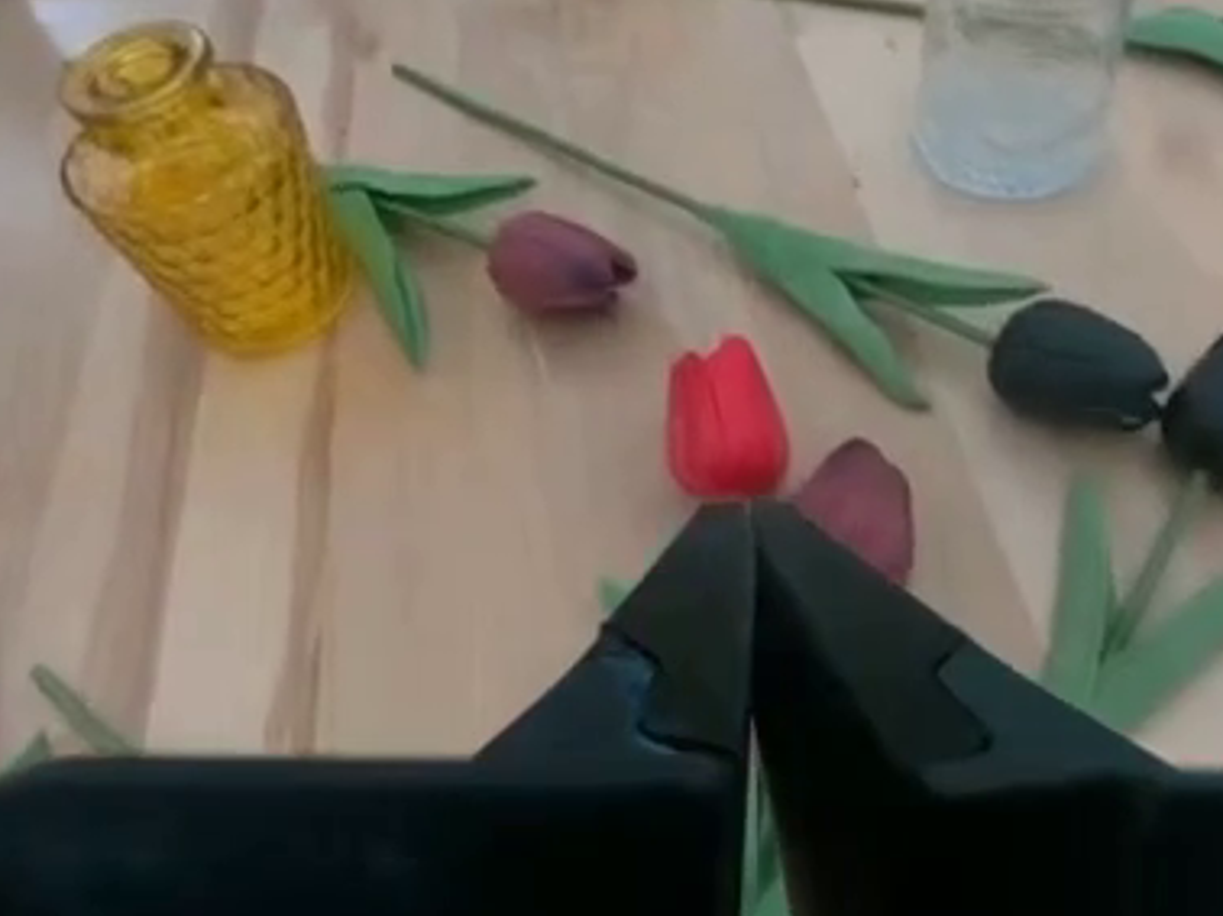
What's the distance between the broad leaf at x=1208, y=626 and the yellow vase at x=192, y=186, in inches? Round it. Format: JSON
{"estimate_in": 12}
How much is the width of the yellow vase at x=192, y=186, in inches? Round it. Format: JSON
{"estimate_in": 3}
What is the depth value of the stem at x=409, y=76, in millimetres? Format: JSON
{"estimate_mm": 443}
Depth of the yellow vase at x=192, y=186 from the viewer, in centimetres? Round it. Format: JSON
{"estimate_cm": 30}
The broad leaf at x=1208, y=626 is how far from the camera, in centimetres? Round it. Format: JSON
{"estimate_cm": 25}
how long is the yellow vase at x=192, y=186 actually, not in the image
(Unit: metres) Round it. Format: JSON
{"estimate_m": 0.11}
